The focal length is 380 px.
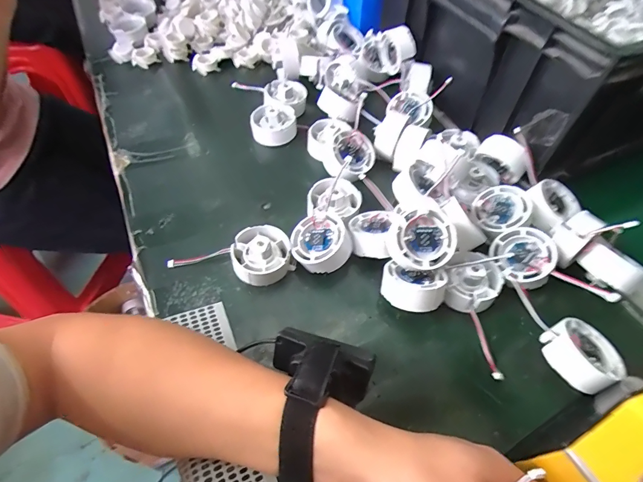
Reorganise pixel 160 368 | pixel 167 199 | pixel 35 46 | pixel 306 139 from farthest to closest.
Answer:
pixel 35 46, pixel 306 139, pixel 167 199, pixel 160 368

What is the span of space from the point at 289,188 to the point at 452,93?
0.275 meters

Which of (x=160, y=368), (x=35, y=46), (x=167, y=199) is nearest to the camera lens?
(x=160, y=368)

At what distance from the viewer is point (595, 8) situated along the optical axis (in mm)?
582

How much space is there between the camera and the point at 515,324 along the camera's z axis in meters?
0.344

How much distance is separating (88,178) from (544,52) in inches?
29.26

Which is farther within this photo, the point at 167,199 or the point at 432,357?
the point at 167,199

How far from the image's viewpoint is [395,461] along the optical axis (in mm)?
203

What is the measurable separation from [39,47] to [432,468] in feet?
5.391

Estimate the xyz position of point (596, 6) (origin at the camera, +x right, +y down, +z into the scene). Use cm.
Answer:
(41.4, -35.4, 58.1)

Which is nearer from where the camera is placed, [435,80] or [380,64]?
[435,80]

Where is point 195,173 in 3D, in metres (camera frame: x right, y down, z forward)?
(-0.148, -0.079, 0.452)

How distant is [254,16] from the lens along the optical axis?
1.938 ft

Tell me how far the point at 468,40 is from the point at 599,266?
0.307m

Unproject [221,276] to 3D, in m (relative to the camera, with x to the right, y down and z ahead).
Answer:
(-0.095, 0.034, 0.366)

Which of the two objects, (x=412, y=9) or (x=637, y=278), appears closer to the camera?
(x=637, y=278)

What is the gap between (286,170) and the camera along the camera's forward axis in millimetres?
448

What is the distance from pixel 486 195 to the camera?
0.404m

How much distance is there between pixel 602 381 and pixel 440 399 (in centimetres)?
11.8

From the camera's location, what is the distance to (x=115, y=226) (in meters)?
0.826

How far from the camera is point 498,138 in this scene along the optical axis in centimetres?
42.1

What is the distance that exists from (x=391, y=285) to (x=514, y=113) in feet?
0.811

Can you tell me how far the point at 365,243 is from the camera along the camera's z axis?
0.360 m
